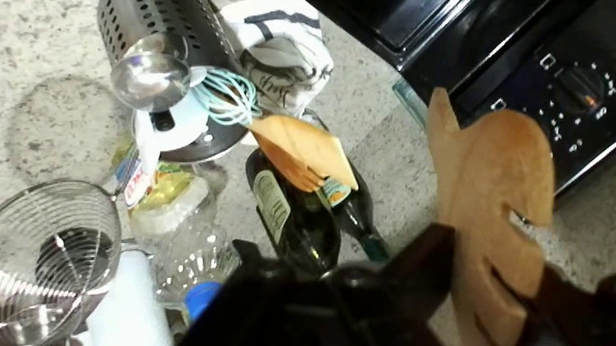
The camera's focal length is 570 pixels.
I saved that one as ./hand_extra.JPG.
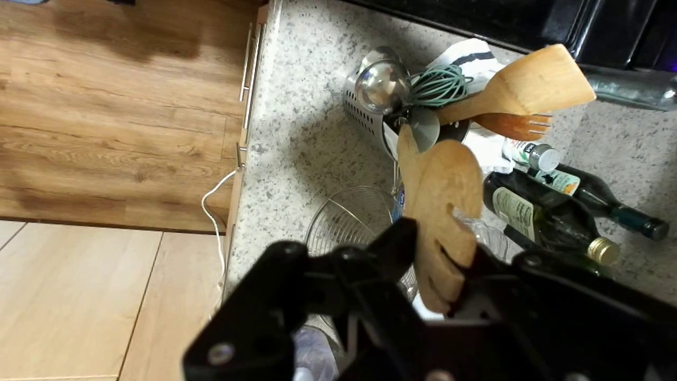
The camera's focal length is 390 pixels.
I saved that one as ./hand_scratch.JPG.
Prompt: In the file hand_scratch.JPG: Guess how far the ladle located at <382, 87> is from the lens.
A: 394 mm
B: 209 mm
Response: A

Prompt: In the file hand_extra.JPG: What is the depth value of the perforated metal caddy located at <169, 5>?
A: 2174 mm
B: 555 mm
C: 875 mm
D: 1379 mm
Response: B

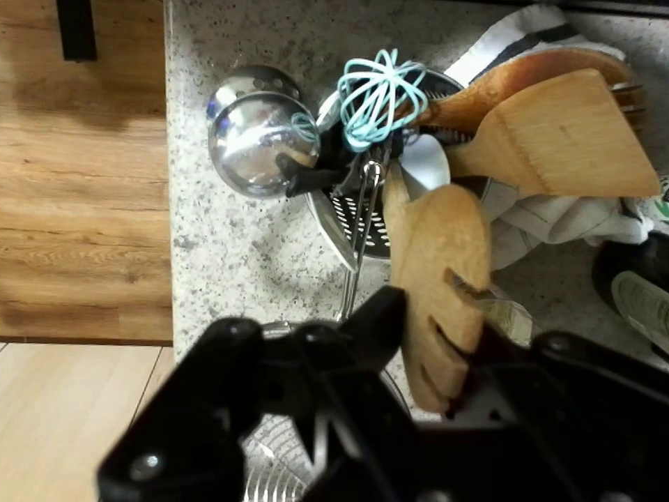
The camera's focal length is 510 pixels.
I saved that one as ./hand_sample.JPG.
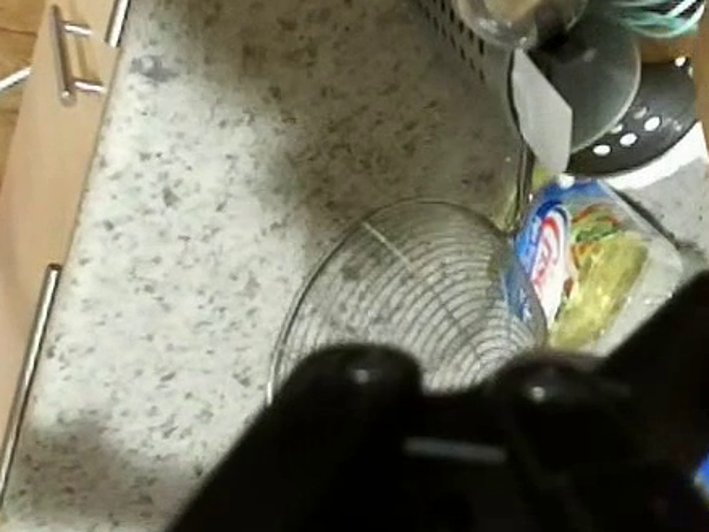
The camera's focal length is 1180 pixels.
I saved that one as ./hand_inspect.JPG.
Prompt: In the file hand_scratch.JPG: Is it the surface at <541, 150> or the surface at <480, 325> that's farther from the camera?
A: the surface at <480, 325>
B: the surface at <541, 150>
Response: B

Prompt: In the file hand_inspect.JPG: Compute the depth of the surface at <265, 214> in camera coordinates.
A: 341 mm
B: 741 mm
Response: B

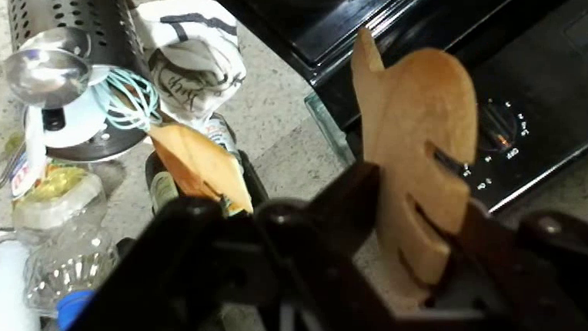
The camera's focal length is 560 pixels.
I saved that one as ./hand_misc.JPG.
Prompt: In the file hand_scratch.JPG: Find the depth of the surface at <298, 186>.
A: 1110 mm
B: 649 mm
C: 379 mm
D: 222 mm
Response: B

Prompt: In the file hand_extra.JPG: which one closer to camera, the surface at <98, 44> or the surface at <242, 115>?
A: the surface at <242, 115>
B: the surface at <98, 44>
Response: A

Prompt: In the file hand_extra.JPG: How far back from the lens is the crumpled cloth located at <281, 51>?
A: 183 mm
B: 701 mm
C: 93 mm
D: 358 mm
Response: B

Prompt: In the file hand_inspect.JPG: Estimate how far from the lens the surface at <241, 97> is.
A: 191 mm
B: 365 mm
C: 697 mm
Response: C

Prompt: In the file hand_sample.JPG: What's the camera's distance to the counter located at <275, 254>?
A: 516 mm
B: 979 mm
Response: A

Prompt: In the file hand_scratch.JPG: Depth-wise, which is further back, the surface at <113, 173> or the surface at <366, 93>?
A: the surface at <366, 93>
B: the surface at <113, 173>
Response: B

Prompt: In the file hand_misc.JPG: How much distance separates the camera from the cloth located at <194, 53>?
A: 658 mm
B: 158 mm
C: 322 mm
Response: A

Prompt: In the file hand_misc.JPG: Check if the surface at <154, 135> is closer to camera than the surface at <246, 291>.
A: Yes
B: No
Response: B

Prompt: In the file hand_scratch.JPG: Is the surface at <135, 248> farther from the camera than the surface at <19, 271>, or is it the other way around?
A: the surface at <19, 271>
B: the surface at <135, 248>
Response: B

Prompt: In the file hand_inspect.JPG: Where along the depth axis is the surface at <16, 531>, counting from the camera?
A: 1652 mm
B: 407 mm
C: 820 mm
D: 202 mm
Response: C

